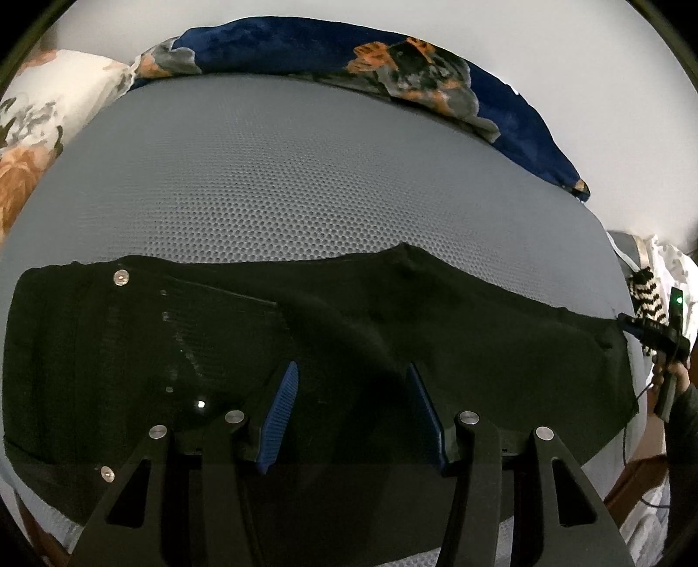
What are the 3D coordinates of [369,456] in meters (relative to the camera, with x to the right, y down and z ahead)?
(0.010, 0.085, 0.123)

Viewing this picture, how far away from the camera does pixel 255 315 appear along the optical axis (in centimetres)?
14.1

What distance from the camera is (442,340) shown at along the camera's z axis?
0.17 metres

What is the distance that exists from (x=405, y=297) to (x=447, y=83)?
0.38 metres

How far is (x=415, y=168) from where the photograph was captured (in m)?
0.28

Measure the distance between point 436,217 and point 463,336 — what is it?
0.13 meters

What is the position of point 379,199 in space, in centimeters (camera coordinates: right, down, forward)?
(2.8, -8.8, 23.9)

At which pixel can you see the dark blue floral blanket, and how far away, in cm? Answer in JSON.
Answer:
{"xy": [393, 70], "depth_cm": 30.1}

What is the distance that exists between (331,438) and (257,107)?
0.36m

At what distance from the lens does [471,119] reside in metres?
0.35

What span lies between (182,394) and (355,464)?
9.6 centimetres

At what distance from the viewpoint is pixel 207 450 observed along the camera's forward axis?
5.8 cm

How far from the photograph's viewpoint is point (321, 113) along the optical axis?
0.941 feet

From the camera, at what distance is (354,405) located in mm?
135

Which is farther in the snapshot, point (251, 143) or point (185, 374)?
point (251, 143)

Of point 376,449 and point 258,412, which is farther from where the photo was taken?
point 376,449

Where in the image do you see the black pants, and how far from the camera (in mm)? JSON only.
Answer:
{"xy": [306, 332], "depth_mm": 145}

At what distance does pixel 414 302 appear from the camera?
0.18 metres
